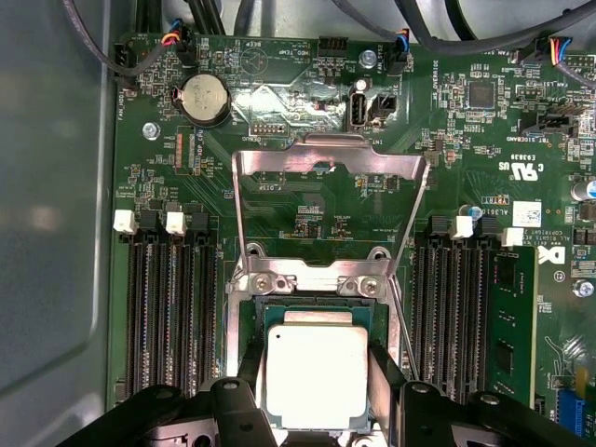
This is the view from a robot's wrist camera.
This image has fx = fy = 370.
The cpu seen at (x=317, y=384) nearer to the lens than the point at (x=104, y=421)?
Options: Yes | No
No
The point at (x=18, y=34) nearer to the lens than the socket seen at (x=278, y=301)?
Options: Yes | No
Yes
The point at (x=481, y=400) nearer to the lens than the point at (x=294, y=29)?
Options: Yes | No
Yes
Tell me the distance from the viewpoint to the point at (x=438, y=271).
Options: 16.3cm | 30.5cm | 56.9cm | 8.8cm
16.3cm
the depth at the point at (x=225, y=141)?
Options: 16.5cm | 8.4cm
16.5cm
